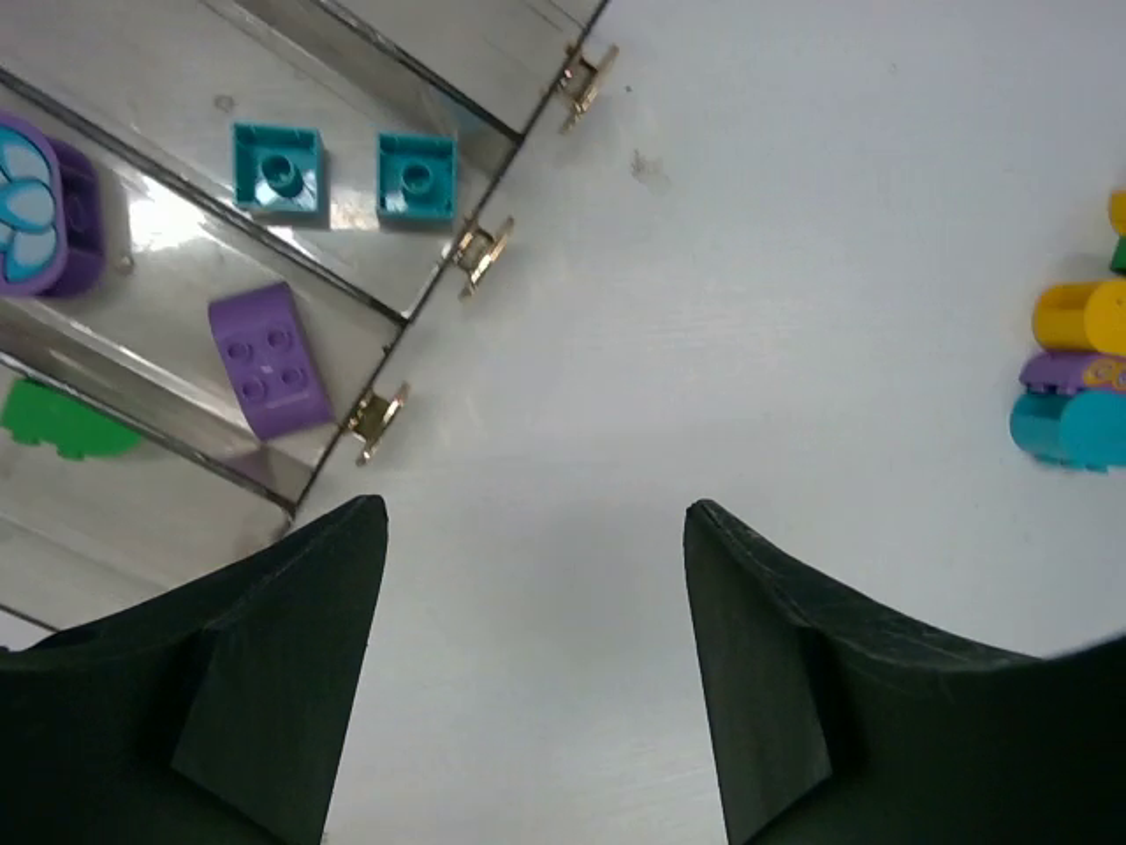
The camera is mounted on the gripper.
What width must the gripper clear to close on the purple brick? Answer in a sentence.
The real width of the purple brick is roughly 34 mm.
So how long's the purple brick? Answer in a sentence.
At its longest, the purple brick measures roughly 60 mm.
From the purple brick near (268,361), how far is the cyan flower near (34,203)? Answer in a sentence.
The 3D distance between the purple brick and the cyan flower comes to 94 mm.
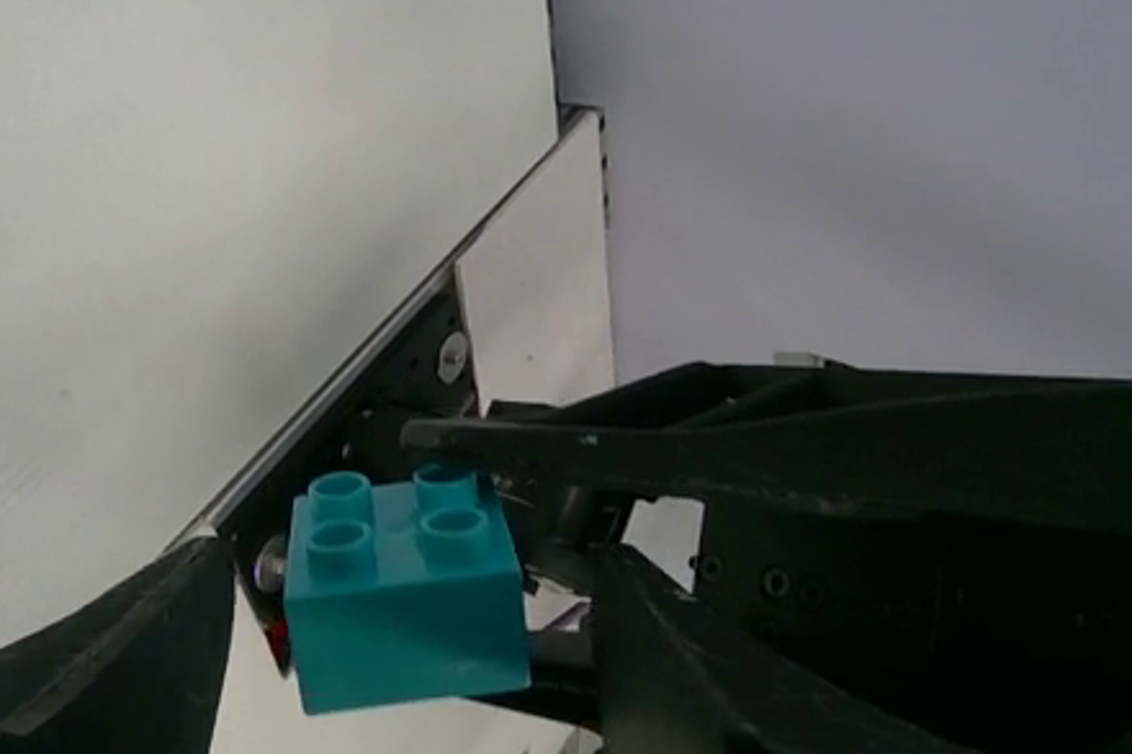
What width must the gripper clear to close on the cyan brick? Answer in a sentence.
The real width of the cyan brick is roughly 31 mm.
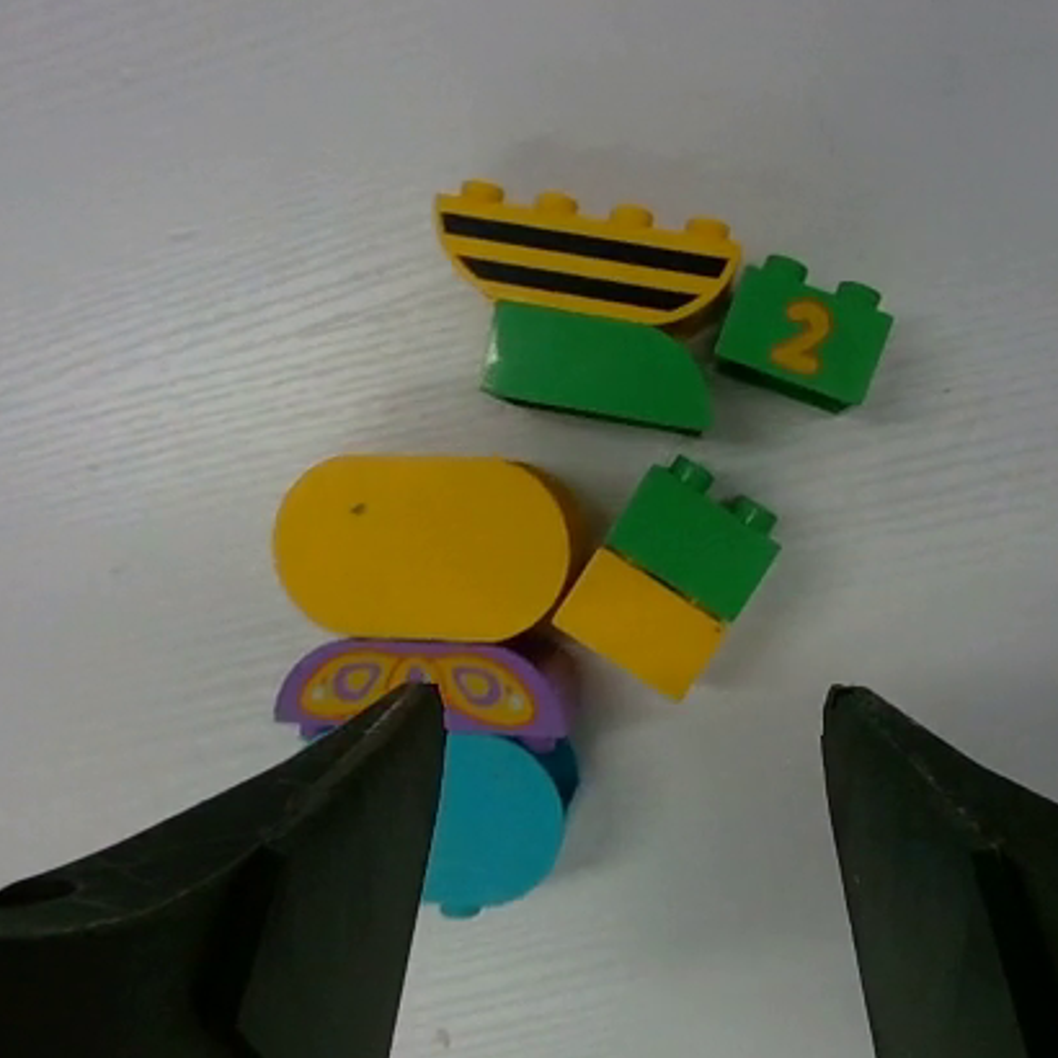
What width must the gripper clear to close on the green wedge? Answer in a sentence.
The real width of the green wedge is roughly 19 mm.
